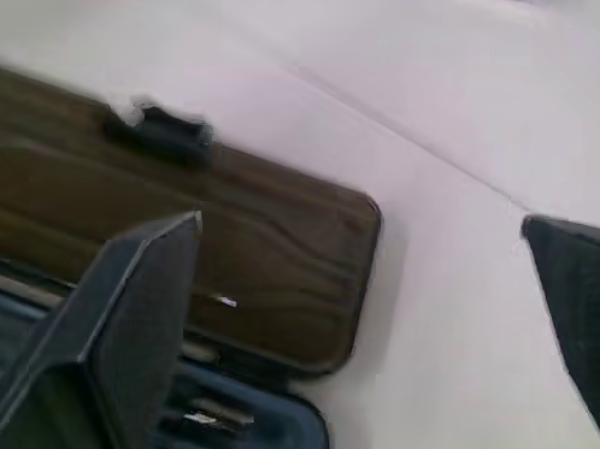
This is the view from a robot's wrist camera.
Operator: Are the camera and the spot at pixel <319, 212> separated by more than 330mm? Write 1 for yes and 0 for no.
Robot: 0
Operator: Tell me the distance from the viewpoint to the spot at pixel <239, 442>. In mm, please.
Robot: Approximately 157mm.
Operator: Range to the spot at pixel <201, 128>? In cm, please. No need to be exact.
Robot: Maybe 22cm.
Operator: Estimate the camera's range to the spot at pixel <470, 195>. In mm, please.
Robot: Its depth is about 239mm.
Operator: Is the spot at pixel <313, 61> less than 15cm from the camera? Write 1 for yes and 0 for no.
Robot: 0
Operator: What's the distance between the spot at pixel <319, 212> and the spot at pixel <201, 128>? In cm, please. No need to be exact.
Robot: The distance is about 7cm.
